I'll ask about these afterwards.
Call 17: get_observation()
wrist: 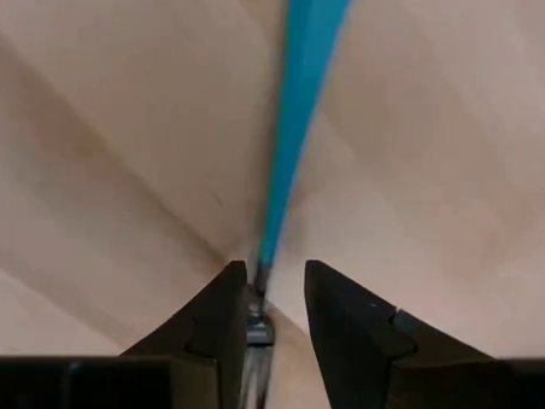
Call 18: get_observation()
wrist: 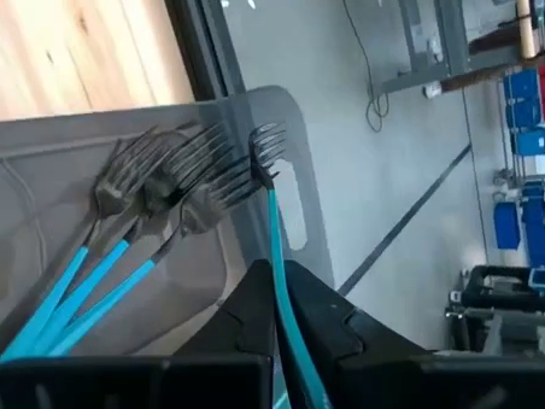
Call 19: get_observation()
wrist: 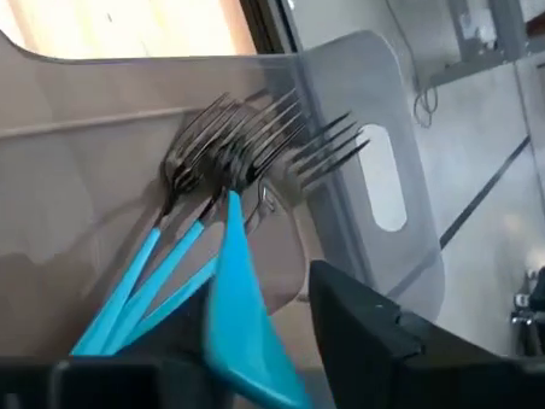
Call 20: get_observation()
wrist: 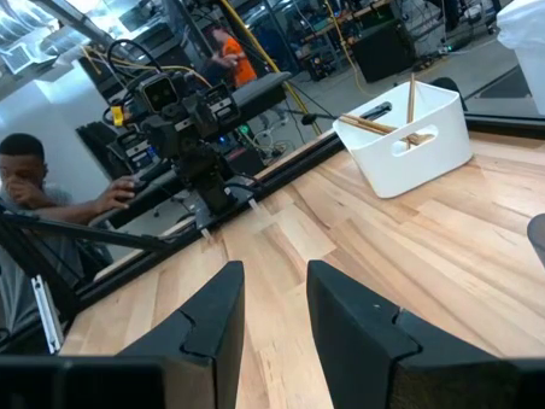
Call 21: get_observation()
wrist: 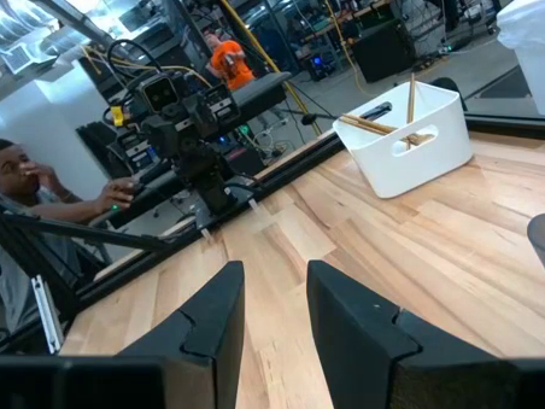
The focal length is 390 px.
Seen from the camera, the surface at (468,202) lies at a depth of 0.422 m.
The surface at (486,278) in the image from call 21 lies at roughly 0.322 m from the camera.
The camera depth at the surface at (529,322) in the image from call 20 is 0.271 m.
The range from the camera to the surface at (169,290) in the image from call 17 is 0.112 m.
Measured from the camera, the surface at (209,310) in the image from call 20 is 0.072 m away.
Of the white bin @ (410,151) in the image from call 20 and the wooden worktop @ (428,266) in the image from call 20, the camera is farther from the white bin.
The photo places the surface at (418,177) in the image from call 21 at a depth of 0.494 m.
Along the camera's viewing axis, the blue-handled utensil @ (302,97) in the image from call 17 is 0.090 m out.
